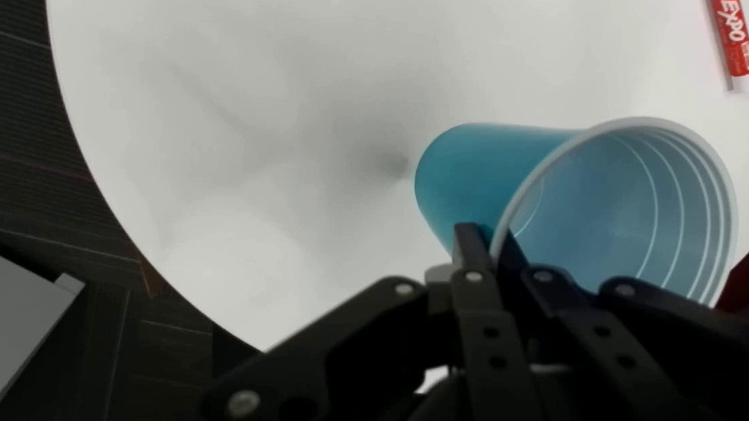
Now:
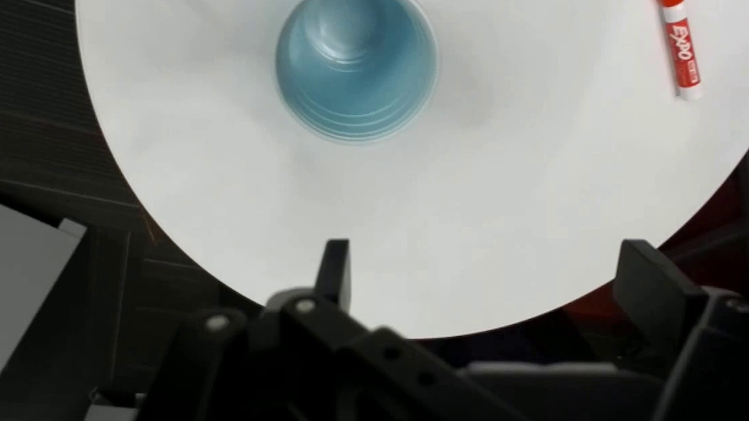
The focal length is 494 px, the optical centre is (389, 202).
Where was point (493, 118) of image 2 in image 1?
[516, 110]
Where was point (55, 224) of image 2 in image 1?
[52, 279]
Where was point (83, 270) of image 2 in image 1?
[77, 331]
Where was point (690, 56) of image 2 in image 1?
[743, 36]
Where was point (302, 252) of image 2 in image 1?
[294, 272]
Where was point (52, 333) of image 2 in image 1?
[37, 402]
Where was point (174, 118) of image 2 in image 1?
[150, 102]
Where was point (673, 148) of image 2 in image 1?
[728, 154]
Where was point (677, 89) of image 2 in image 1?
[730, 81]
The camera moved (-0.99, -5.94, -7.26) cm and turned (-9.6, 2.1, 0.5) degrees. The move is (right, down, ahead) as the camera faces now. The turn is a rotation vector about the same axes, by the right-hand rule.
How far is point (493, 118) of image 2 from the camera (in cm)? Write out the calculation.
In image 1: (516, 110)
Lens distortion: small
Corrected for the turn = (516, 110) rotated by (9.6, -2.1, -0.5) degrees = (501, 21)
Disparity in y = 21 − 118 = -97 px
Pixels from centre = 21 − 202 = -181 px
Depth = (focal length × move down − pixels from centre × move ahead) / disparity = (494 × (-5.94) − (-181) × (-7.26)) / (-97) = (-2934.36 − 1314.06) / (-97) = -4248.42 / (-97) = 43.8 cm
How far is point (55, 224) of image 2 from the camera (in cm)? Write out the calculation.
In image 1: (52, 279)
Lens distortion: small
Corrected for the turn = (52, 279) rotated by (9.6, -2.1, -0.5) degrees = (30, 200)
Disparity in x = 30 − 55 = -25 px
Pixels from centre = 30 − 389 = -359 px
Depth = (focal length × move right − pixels from centre × move ahead) / disparity = (494 × (-0.99) − (-359) × (-7.26)) / (-25) = (-489.06 − 2606.34) / (-25) = -3095.4 / (-25) = 123.8 cm
